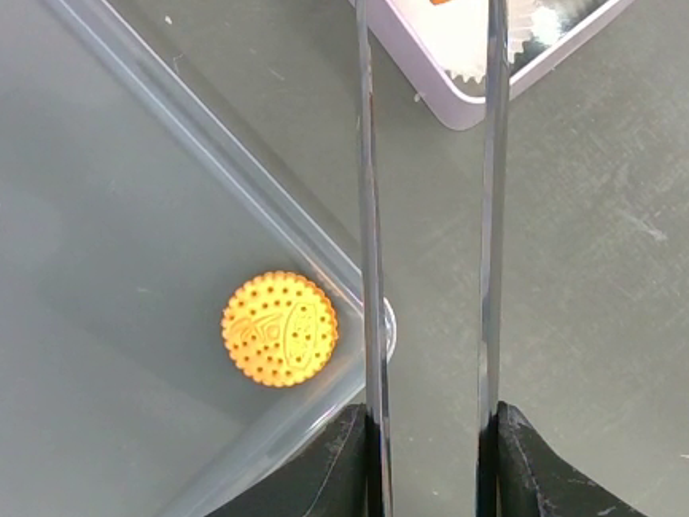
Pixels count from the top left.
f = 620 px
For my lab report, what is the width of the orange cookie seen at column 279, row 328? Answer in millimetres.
It measures about 48 mm.
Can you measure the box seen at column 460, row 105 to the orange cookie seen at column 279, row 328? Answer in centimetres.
Around 11.5 cm.
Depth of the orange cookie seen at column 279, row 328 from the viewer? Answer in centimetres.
Maybe 26.2 cm.
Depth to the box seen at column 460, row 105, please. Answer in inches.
Approximately 9.0 in.
